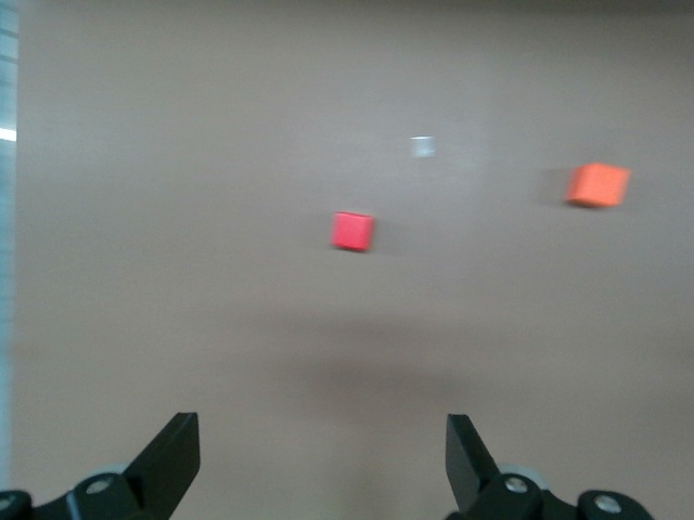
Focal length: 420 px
the red block at <352, 228> left or right of hand	Right.
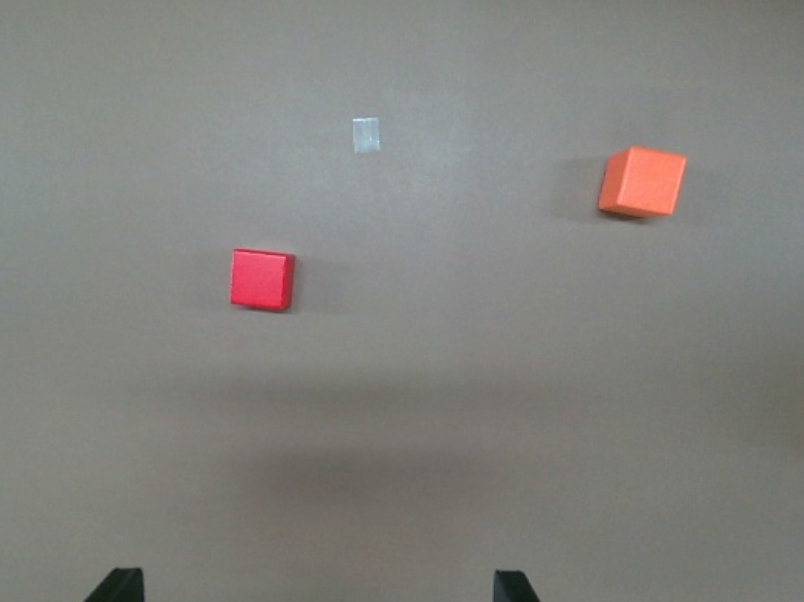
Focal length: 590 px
the red block at <263, 275> left or right of hand	Left.
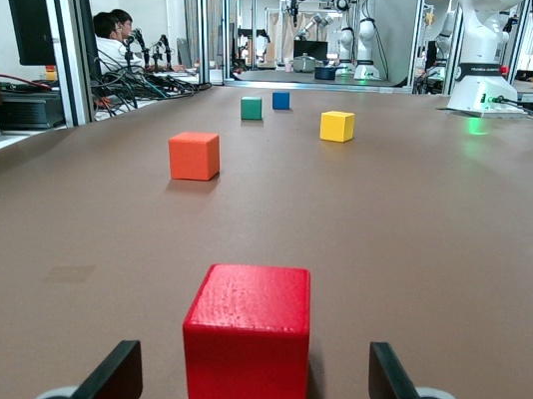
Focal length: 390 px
the orange cube left or right of hand	Left.
